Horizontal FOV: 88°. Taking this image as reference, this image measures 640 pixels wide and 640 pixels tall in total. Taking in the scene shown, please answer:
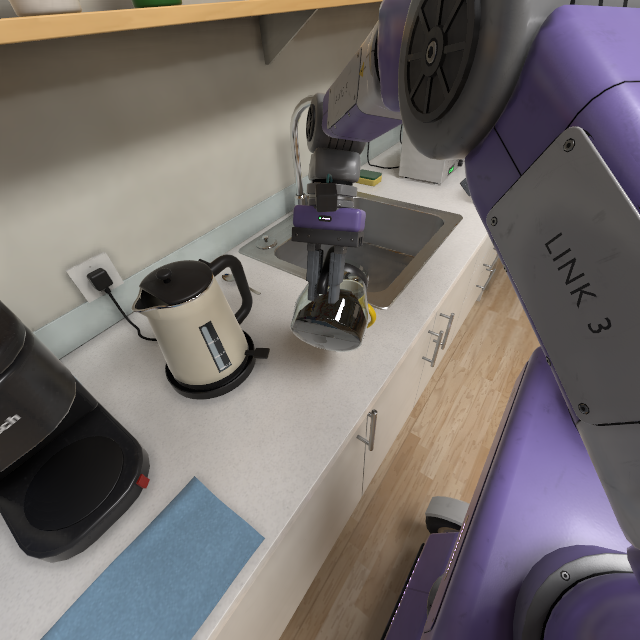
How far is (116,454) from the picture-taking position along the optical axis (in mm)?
520

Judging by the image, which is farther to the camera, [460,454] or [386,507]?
[460,454]

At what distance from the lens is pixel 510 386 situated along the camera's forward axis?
5.398 feet

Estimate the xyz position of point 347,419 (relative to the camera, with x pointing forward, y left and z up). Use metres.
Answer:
(0.581, -0.048, -0.175)

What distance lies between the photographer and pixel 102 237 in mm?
706

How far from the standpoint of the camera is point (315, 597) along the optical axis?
111.2 cm

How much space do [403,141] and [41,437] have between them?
132.4cm

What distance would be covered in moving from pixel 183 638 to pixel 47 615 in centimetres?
18.4

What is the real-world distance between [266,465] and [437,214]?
0.932 m

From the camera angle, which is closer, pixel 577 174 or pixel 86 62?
pixel 577 174

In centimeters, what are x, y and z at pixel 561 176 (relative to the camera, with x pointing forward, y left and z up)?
(11.9, -8.7, 5.2)

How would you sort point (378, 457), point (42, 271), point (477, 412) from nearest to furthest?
point (42, 271)
point (378, 457)
point (477, 412)

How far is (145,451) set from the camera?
54.4 cm

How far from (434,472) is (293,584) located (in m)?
0.775

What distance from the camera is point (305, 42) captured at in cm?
94.9

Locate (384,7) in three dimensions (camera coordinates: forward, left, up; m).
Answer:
(0.220, -0.043, 0.208)

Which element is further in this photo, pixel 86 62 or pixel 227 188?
pixel 227 188

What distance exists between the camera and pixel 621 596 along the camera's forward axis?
0.191 metres

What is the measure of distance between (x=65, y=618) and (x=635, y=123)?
2.205 feet

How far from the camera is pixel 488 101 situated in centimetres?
13.8

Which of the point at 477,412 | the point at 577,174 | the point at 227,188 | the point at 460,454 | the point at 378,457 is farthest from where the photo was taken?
the point at 477,412

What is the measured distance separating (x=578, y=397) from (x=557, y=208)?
72mm

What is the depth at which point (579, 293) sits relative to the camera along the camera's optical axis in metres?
0.120
